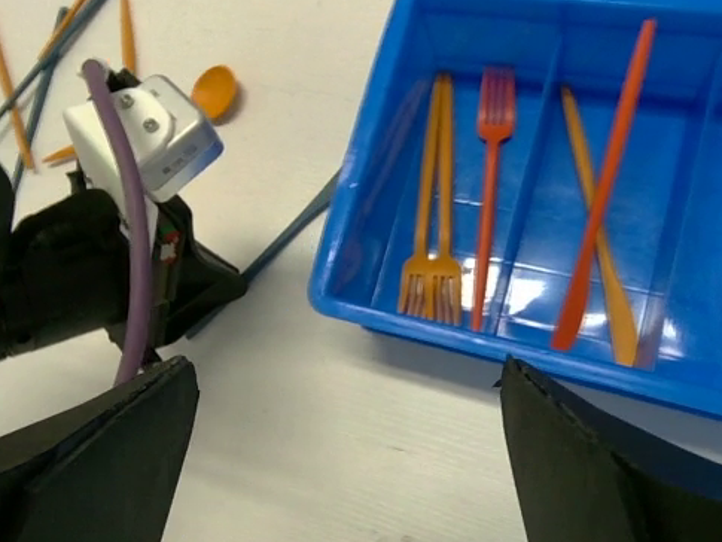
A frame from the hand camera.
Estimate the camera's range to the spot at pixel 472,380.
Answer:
around 35.2 centimeters
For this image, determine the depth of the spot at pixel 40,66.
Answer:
around 50.3 centimeters
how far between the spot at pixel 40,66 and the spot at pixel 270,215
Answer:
around 25.9 centimeters
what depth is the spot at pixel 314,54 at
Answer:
around 44.0 centimeters
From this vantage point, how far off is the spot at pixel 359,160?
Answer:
around 31.7 centimeters
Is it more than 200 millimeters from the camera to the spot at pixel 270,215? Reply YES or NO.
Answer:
YES
